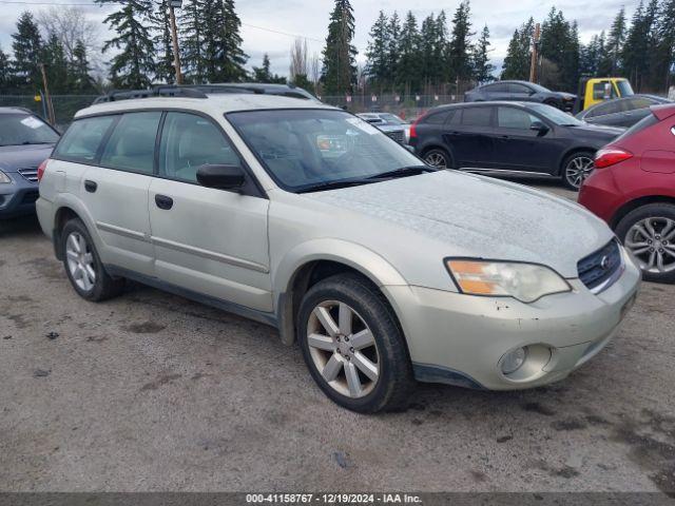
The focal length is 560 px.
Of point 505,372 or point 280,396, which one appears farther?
point 280,396

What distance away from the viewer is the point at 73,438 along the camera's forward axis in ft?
9.29

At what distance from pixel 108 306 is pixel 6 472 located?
225cm

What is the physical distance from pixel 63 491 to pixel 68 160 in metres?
3.19

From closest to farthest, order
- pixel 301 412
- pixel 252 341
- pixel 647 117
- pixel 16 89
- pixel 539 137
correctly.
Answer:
pixel 301 412 → pixel 252 341 → pixel 647 117 → pixel 539 137 → pixel 16 89

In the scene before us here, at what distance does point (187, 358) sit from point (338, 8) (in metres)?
72.4

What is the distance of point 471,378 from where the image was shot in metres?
2.59

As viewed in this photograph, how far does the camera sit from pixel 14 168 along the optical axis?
7.07 m

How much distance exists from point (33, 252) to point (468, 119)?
24.5 feet

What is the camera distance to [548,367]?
8.50ft

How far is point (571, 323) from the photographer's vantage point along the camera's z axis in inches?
99.4

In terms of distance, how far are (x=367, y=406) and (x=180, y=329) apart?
186cm

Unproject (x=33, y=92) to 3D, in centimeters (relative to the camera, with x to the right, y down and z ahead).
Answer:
(-2788, -1474, 5119)

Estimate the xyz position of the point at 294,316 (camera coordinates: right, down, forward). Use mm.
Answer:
(-254, 379, 3316)

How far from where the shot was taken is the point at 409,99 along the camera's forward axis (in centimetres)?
4634

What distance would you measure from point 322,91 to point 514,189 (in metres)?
63.8

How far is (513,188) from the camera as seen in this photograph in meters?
3.76

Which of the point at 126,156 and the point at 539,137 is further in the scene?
the point at 539,137

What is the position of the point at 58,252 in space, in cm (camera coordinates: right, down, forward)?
(-249, 0, 499)

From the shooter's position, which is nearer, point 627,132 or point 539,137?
point 627,132

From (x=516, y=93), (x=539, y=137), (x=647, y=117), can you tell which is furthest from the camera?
(x=516, y=93)

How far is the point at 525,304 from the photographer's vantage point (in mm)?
2498

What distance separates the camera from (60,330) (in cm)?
421
